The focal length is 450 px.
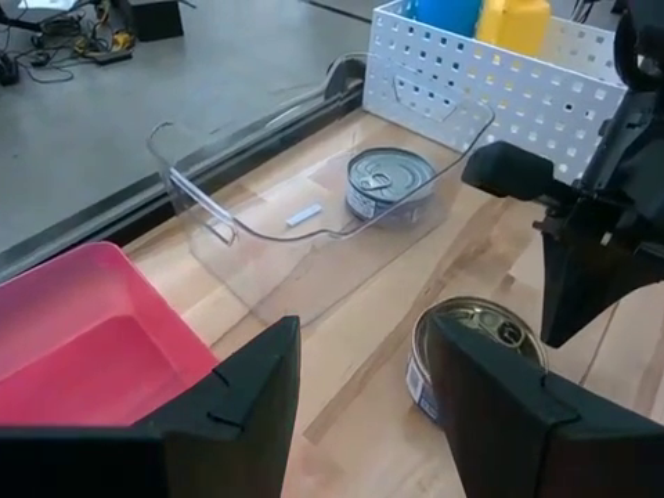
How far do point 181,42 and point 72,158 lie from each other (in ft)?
4.305

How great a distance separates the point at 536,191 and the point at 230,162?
308 mm

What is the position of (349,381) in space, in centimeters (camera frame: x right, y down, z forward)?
(1.2, 9.2, 31.3)

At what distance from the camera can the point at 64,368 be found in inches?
12.04

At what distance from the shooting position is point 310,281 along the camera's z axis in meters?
0.357

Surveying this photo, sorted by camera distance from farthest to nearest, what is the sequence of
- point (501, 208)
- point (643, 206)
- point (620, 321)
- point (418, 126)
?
1. point (418, 126)
2. point (501, 208)
3. point (620, 321)
4. point (643, 206)

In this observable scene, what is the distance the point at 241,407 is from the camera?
0.062 m

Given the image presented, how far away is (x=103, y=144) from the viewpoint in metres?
1.999

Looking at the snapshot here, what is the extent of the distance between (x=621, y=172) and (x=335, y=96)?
0.388m

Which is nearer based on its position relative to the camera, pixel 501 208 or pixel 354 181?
pixel 354 181

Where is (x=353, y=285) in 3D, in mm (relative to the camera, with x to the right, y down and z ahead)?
(18, 30, 373)

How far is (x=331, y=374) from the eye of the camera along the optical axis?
31.6 cm

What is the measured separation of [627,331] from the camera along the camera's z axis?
357 mm

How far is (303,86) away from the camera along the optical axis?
98.65 inches

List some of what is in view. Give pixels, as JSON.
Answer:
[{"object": "can", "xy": [472, 316]}]

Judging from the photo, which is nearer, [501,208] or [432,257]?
[432,257]

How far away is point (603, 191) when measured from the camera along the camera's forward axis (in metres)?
0.254

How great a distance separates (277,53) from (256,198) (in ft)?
8.657
